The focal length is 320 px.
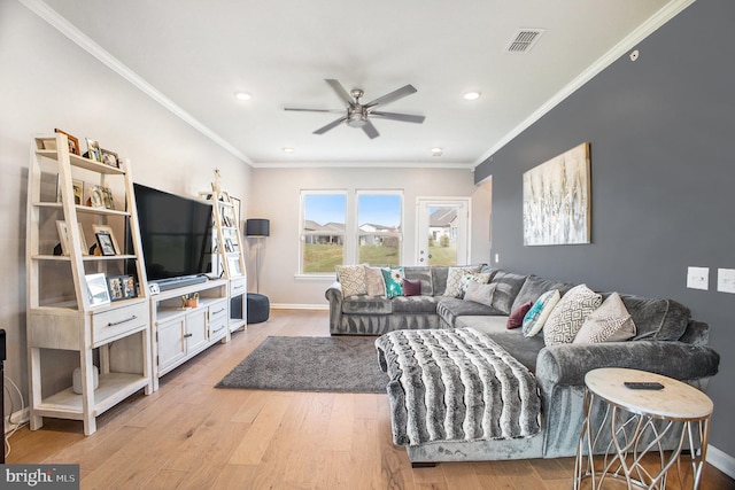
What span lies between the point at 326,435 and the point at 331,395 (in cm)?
53

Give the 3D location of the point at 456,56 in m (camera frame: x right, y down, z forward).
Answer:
(0.70, -1.48, 2.52)

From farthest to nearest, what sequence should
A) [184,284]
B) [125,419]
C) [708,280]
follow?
1. [184,284]
2. [125,419]
3. [708,280]

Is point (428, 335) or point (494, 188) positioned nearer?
point (428, 335)

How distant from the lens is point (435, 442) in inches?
65.7

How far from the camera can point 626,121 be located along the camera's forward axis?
92.1 inches

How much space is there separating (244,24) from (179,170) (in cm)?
208

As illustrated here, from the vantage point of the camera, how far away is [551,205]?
3232mm

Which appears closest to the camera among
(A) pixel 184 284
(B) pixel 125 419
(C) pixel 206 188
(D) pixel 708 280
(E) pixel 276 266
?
(D) pixel 708 280

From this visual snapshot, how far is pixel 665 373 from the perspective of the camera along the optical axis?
5.25 feet

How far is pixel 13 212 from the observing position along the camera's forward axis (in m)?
1.99

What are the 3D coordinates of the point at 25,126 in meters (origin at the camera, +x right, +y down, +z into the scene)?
(-2.17, -0.75, 2.04)

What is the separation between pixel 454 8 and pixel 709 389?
2678 mm

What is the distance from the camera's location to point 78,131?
241cm

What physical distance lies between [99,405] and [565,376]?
8.95ft

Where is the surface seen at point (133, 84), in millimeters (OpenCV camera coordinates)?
(-2121, -1459, 2906)

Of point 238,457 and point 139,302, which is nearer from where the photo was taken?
point 238,457

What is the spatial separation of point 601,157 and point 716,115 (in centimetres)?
85

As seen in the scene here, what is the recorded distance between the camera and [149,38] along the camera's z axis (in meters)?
2.35

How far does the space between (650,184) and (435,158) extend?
3.63 meters

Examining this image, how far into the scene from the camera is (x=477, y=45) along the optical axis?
2369 millimetres

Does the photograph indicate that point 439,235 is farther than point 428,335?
Yes

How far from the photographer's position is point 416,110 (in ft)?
11.6
